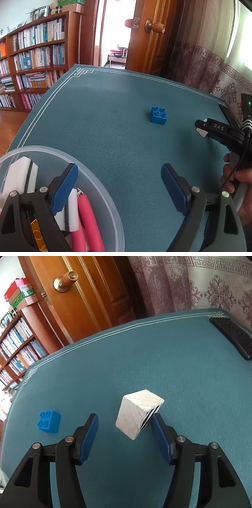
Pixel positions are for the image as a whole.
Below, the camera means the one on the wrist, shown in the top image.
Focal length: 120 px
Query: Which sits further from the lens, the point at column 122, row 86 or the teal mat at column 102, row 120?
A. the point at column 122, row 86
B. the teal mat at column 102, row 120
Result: A. the point at column 122, row 86
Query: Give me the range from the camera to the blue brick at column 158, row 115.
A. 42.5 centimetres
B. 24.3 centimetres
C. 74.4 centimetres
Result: B. 24.3 centimetres
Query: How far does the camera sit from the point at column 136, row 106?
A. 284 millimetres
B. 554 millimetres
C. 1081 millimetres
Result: A. 284 millimetres
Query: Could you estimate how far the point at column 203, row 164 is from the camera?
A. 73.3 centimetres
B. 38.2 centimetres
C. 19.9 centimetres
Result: C. 19.9 centimetres
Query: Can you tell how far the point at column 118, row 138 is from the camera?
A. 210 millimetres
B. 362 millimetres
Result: A. 210 millimetres
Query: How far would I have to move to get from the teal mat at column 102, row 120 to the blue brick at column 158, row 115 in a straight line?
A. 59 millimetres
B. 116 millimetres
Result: B. 116 millimetres
